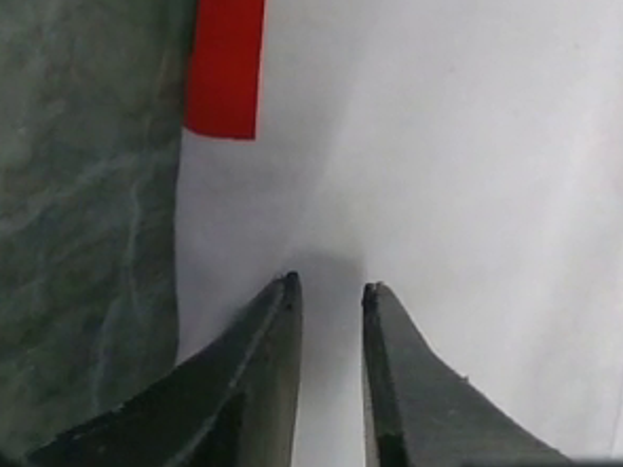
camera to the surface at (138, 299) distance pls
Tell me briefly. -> I'd say 13.9 cm.
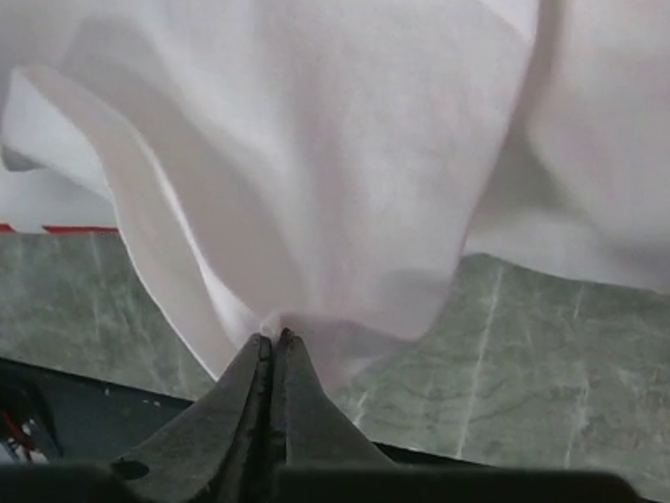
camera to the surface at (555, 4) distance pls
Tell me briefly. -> I'd say 15.0 cm.
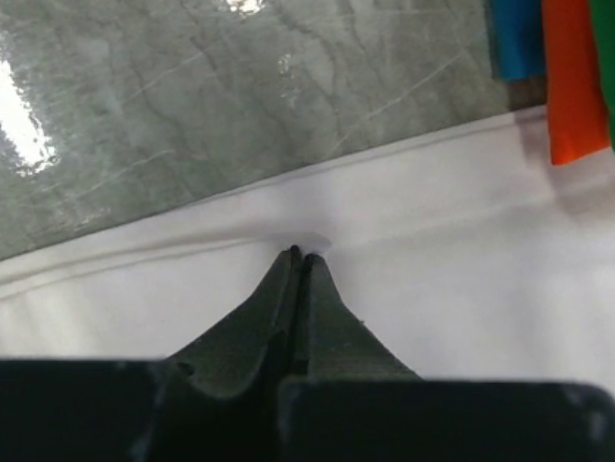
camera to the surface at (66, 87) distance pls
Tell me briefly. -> I'd say 16.1 cm.
